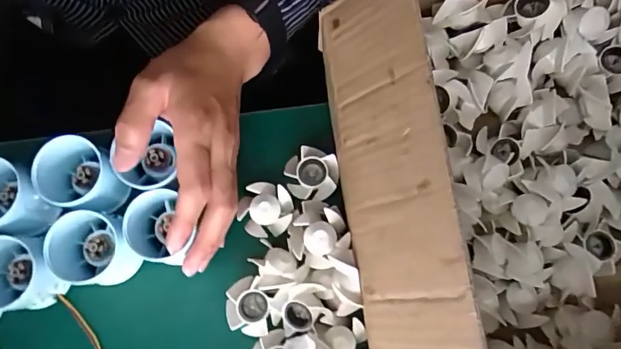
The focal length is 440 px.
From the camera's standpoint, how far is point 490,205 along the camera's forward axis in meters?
0.347

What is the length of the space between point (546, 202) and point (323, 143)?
0.579ft

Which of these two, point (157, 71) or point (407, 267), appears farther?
point (157, 71)

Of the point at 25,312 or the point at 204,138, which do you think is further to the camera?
the point at 25,312

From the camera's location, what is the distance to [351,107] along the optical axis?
1.026 ft

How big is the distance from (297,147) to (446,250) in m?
0.169

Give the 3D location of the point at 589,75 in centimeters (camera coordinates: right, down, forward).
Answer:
(22.1, -7.8, 35.1)

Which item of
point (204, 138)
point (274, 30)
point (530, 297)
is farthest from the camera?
point (274, 30)

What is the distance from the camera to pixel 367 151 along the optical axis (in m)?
0.300

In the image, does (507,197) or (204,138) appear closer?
(204,138)

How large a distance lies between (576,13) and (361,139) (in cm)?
20.5

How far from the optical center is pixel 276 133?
382mm

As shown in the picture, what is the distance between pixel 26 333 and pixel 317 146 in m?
0.280

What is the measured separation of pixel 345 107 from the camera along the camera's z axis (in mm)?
316

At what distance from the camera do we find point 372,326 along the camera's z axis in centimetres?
29.0

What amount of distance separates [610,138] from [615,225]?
70 mm

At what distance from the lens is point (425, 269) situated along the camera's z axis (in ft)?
0.856

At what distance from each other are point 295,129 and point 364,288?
0.495 ft

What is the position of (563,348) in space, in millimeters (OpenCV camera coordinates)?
(180, 124, 315)

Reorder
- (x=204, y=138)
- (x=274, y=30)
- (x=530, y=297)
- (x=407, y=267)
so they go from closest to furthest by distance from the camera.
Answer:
(x=407, y=267), (x=204, y=138), (x=530, y=297), (x=274, y=30)

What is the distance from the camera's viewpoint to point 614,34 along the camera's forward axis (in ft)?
1.136

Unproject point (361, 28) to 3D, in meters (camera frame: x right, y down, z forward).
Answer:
(0.036, -0.102, 0.310)

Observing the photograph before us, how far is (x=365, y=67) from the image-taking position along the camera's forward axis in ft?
0.999
